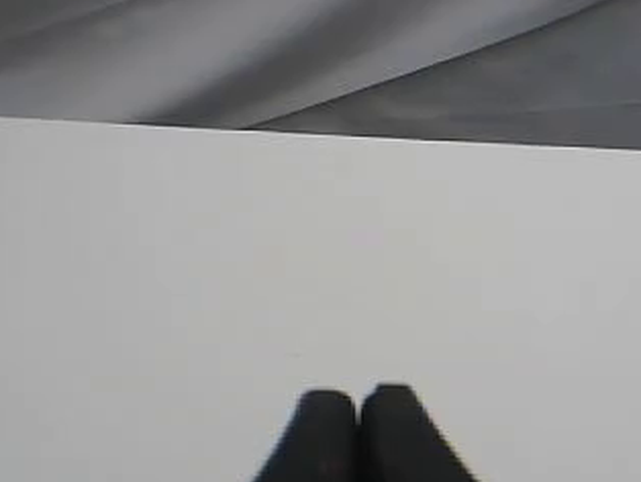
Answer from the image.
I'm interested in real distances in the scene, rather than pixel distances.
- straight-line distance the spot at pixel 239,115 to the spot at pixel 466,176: 61 cm
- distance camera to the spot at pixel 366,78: 121 cm
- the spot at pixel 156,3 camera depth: 117 cm
